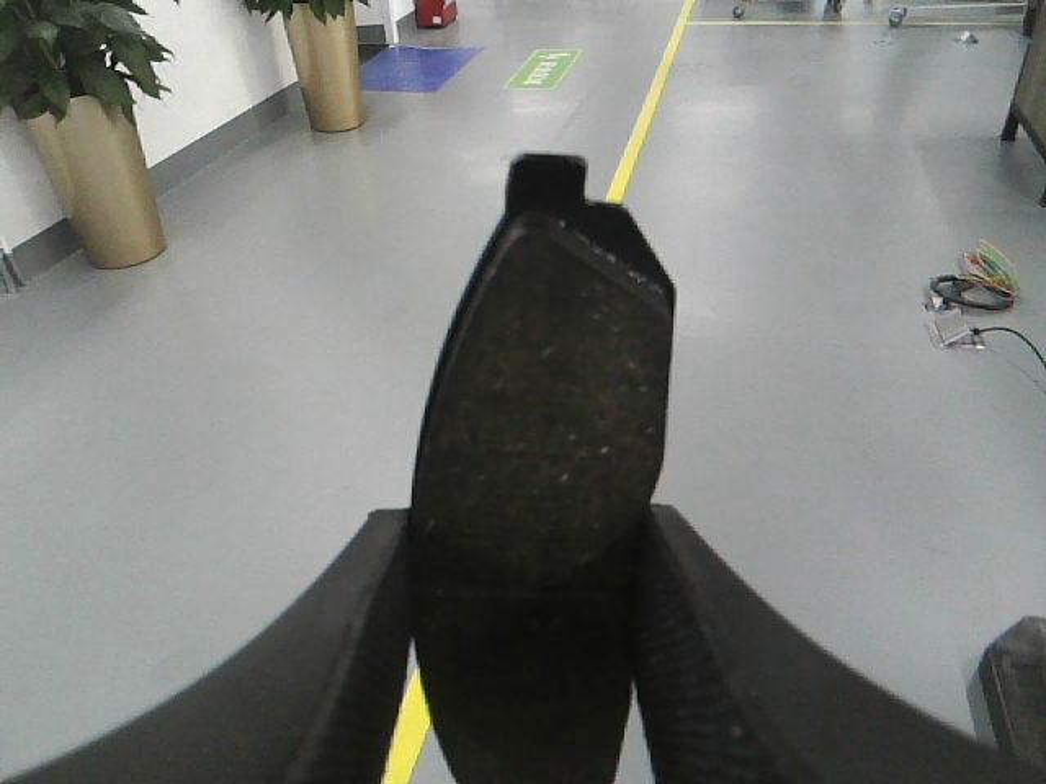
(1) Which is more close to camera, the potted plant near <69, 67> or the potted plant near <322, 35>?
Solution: The potted plant near <69, 67>.
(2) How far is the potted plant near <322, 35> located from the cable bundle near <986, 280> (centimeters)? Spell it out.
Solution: Two hundred sixty-five centimetres.
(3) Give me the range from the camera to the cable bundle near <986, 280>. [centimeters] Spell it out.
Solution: Two hundred sixteen centimetres.
